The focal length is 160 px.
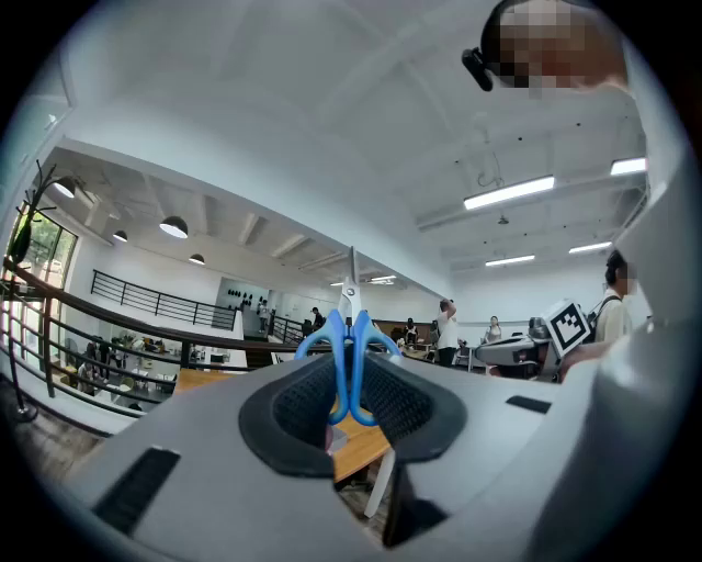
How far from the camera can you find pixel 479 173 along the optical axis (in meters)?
2.107

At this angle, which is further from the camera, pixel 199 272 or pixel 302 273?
pixel 302 273

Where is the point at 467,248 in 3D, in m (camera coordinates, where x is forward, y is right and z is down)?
(4.245, 3.479, -0.797)

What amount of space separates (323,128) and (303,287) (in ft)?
20.862

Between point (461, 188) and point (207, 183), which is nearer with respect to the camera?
point (207, 183)

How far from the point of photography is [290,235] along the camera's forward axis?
499.7cm

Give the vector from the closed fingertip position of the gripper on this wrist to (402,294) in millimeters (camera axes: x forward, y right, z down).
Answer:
(6330, 2090, 713)

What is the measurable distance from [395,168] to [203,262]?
559.0 cm

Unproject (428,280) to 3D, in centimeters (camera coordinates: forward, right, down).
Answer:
(370.5, 186.4, 11.4)

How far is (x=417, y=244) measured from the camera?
3.521 metres

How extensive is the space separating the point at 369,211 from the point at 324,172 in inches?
34.53

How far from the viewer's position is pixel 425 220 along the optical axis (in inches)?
137.35

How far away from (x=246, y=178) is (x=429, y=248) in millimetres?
4098

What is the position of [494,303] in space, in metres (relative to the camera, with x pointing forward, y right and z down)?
(4.294, 4.644, 0.899)

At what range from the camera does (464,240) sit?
3953 mm

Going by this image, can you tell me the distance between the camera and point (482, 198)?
5.469 ft

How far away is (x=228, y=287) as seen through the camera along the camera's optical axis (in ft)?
18.663

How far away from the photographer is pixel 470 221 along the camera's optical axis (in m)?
3.050

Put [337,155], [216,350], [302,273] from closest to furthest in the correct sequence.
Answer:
1. [337,155]
2. [216,350]
3. [302,273]

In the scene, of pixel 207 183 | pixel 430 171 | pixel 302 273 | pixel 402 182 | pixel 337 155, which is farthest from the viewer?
pixel 302 273

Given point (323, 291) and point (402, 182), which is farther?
point (323, 291)

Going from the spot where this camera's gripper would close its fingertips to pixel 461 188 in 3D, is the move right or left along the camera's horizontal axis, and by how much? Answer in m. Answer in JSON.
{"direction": "right", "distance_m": 2.049}

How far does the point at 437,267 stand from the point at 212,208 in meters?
6.372

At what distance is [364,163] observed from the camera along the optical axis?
245.6cm

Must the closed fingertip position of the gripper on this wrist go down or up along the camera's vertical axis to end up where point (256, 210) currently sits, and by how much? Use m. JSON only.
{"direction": "up", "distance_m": 0.670}

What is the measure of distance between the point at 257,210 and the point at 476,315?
6313 millimetres

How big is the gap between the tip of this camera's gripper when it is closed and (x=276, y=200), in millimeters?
1688
